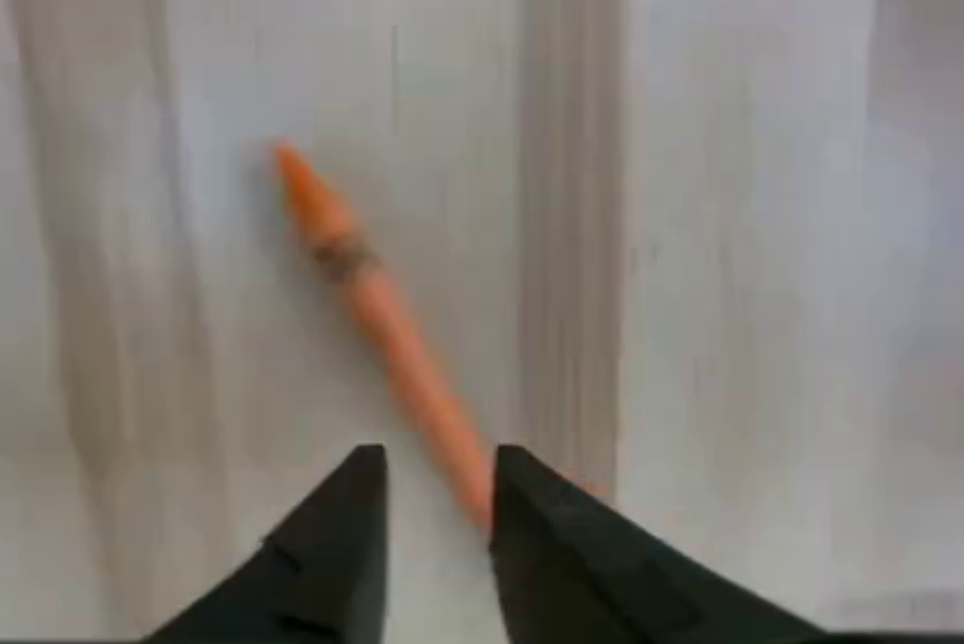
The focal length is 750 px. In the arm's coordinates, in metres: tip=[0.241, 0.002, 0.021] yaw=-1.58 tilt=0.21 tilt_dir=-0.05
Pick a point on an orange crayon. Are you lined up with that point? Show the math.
Orange crayon: pixel (386, 331)
Spot straight below the gripper: (440, 443)
Error right in the image: about -0.010 m
Error up in the image: about 0.021 m
Image right, in the arm's axes = (cos(yaw), sin(yaw)) = (cos(-1.58), sin(-1.58)) = (-0.009, -1.000)
Image up, in the arm's axes = (-sin(yaw), cos(yaw)) = (1.000, -0.009)
Move = error right * image right + error up * image up = -0.010 * (-0.009, -1.000) + 0.021 * (1.000, -0.009) = (0.021, 0.010) m
New position = tip + move = (0.241, 0.002) + (0.021, 0.010) = (0.262, 0.012) m
Distance to move = sqrt(0.021^2 + 0.010^2) = 0.023 m
Lined up (within 0.02 m)? 0.023 >= 0.02, so no
